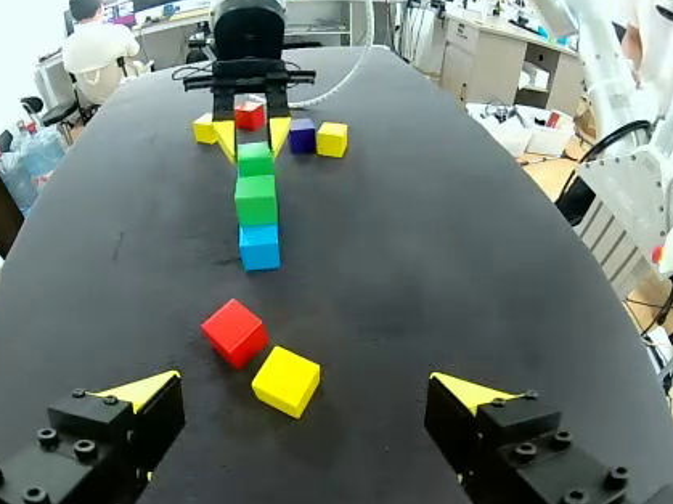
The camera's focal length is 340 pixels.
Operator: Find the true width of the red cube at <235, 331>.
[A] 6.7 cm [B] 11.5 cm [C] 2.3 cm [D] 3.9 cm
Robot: [D] 3.9 cm
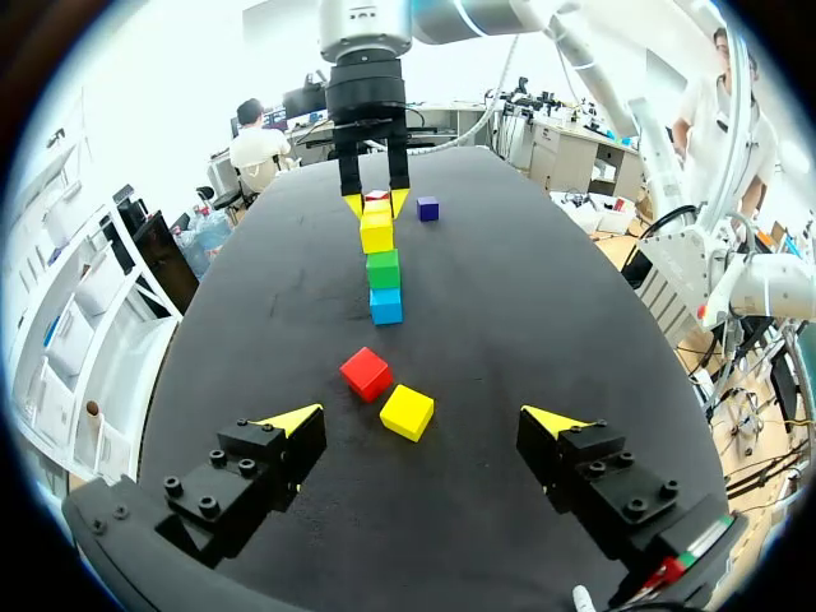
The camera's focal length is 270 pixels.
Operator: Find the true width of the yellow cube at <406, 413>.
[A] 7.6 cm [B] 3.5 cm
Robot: [B] 3.5 cm
